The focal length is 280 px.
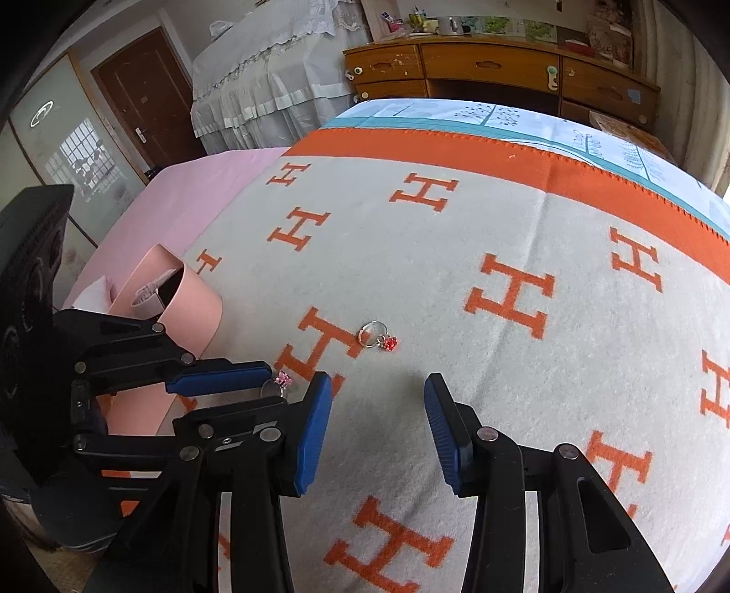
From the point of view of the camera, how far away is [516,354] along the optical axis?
0.13 meters

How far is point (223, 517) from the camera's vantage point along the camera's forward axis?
0.367 ft

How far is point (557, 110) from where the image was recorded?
614 mm

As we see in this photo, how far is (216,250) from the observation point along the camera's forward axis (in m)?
0.24

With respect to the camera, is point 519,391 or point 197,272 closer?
point 519,391

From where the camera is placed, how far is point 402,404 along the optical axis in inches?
5.07

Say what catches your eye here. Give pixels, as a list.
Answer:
- red-stone ring (377,336)
- wooden dresser (493,68)
- pink-stone ring (278,382)

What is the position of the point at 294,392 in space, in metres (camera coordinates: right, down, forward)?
(-0.046, 0.043, 0.145)

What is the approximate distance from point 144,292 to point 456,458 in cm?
29.3

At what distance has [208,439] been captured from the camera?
9.4 cm

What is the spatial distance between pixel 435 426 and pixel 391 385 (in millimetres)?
42

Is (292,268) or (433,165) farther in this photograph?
(433,165)

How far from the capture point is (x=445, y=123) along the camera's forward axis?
274mm

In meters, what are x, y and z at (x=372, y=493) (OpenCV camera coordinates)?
(-0.003, 0.083, 0.109)

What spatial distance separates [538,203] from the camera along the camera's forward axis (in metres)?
0.17

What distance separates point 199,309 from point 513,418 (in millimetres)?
203

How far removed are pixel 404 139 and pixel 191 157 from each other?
10.682 feet

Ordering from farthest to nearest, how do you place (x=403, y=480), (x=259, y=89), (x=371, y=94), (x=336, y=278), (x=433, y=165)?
(x=259, y=89) > (x=371, y=94) > (x=433, y=165) > (x=336, y=278) > (x=403, y=480)
